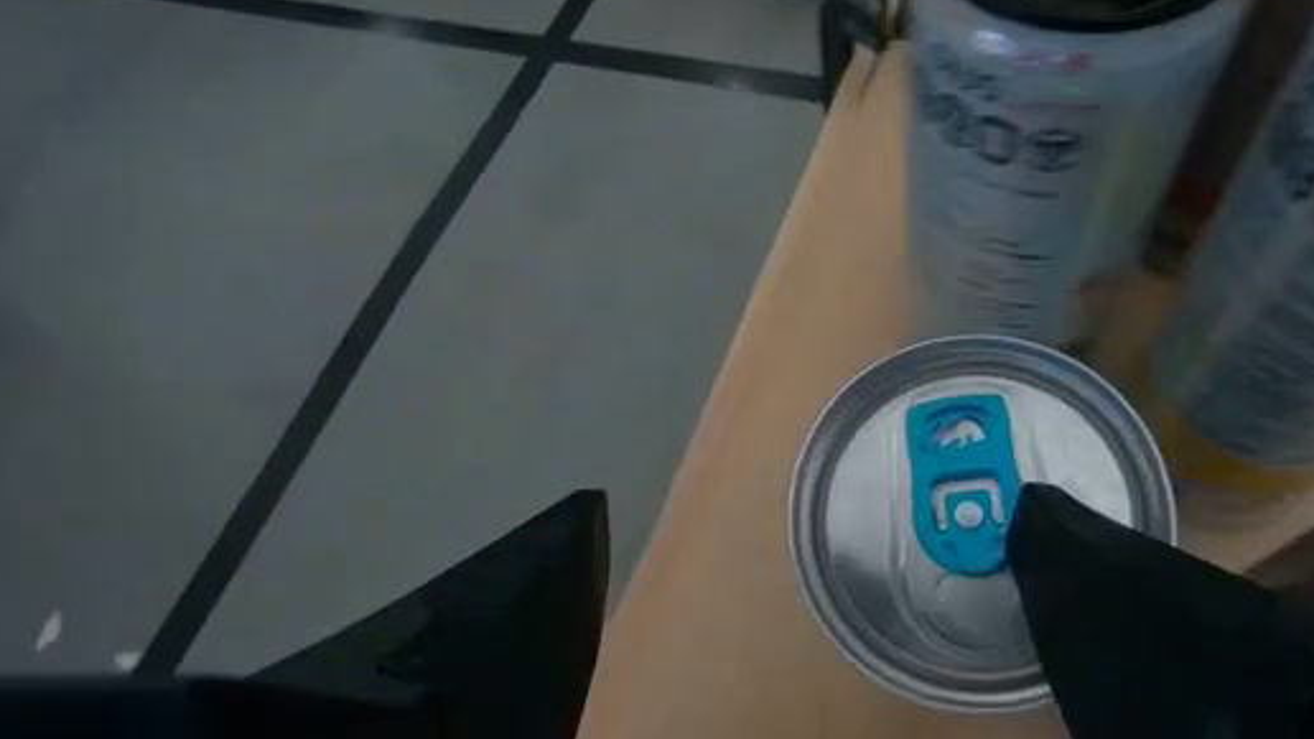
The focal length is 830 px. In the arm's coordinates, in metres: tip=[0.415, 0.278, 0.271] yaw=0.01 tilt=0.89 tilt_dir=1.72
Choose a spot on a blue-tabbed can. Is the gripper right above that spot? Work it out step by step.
Blue-tabbed can: pixel (984, 521)
Where the gripper would land: (838, 549)
Offset right in the picture ≈ 0.020 m
Offset up in the picture ≈ 0.002 m
Picture right, in the arm's axes = (cos(yaw), sin(yaw)) = (cos(0.01), sin(0.01)) = (1.000, 0.010)
Picture up, in the arm's axes = (-sin(yaw), cos(yaw)) = (-0.010, 1.000)
Move = offset right × picture right + offset up × picture up = 0.020 × (1.000, 0.010) + 0.002 × (-0.010, 1.000) = (0.020, 0.002) m
New position = tip + move = (0.415, 0.278) + (0.020, 0.002) = (0.435, 0.280) m
Distance to move = √(0.020² + 0.002²) = 0.02010 m
Lined up (within 0.02 m)? 0.02010 ≥ 0.02, so no
